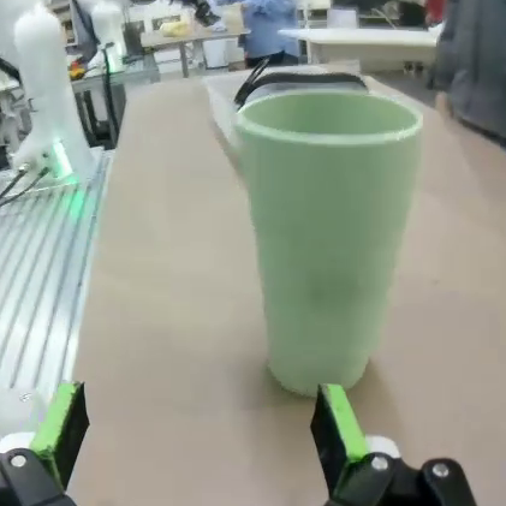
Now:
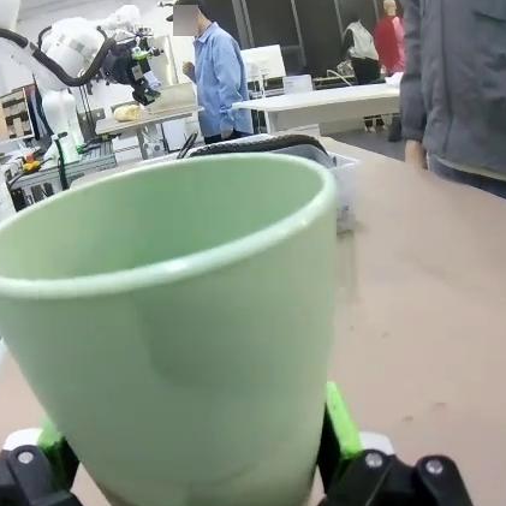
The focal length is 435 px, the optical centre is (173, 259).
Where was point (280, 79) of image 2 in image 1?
[325, 11]
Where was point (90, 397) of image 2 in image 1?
[281, 192]
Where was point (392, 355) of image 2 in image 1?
[406, 250]
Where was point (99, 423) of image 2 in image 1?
[278, 208]
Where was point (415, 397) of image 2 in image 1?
[419, 278]
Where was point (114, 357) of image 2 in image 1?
[301, 172]
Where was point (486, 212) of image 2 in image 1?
[497, 163]
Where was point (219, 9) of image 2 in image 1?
out of view
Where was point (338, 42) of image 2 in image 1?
out of view
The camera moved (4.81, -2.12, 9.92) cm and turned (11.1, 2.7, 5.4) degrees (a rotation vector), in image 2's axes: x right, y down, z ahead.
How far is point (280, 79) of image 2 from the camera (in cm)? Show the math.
Same point in image 1: (325, 11)
Lens distortion: too large to triangulate
Depth ≈ 425.1 cm
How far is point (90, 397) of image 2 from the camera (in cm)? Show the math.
Same point in image 1: (281, 192)
Lens distortion: too large to triangulate
Depth ≈ 7.2 cm
